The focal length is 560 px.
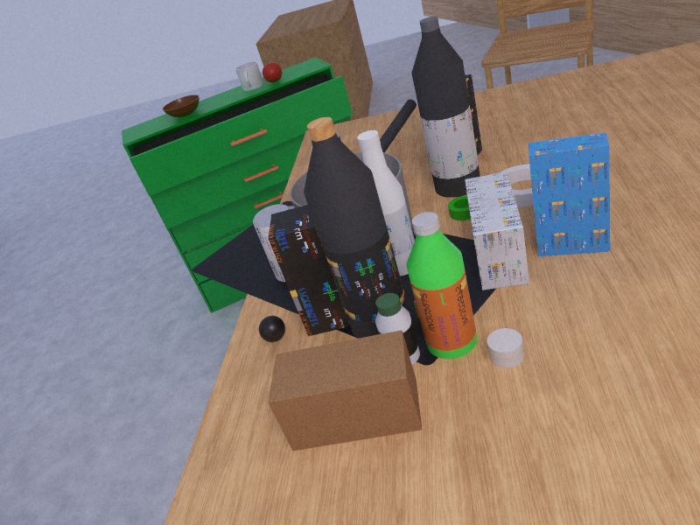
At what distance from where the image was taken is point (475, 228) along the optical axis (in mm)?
774

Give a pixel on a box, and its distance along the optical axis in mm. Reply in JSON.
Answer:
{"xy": [571, 194], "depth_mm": 774}

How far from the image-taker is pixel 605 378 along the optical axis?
63.9 cm

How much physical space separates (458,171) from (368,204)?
1.306 feet

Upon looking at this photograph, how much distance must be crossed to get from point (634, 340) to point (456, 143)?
0.468 meters

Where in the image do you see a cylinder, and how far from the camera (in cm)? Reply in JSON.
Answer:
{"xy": [506, 347], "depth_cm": 67.9}

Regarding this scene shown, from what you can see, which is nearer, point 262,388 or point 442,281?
point 442,281

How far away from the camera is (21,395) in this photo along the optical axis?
2142mm

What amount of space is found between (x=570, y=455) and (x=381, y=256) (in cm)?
31.1

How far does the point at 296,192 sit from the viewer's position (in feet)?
3.323

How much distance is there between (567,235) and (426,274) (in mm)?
282

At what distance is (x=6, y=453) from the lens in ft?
6.214

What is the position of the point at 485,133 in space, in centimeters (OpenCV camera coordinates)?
(29.9, -28.6, 124.5)

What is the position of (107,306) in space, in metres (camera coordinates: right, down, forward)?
(-1.085, 0.198, 2.514)

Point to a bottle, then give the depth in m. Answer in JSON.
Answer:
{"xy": [444, 111], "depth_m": 0.960}

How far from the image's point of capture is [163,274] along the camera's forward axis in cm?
262.1

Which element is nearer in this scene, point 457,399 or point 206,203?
point 457,399

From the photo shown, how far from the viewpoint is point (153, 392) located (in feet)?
6.403

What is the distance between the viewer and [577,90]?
4.270 ft

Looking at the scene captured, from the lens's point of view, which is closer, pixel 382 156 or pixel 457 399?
pixel 457 399
